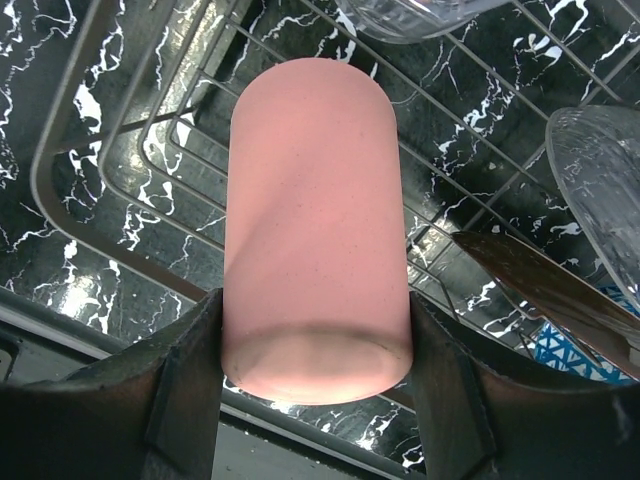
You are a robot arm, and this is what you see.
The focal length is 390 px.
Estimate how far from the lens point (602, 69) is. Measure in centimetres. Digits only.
23.7

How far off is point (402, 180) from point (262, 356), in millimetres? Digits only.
190

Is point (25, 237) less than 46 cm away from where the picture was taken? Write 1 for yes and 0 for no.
1

